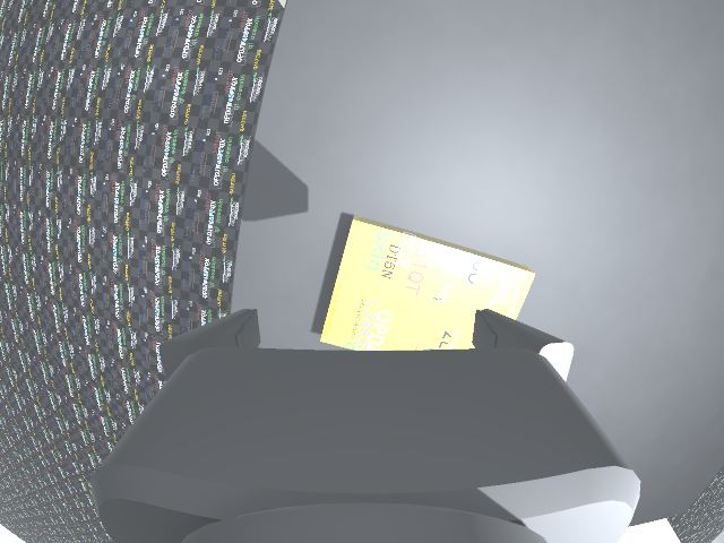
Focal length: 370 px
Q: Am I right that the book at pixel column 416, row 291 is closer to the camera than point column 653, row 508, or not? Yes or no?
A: yes
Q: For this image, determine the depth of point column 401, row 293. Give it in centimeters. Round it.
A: approximately 34 cm
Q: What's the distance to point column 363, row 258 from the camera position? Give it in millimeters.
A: approximately 331 mm
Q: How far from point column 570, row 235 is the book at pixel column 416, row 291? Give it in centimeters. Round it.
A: approximately 18 cm
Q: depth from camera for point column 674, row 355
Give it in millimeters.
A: approximately 392 mm
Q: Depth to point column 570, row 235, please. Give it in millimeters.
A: approximately 342 mm
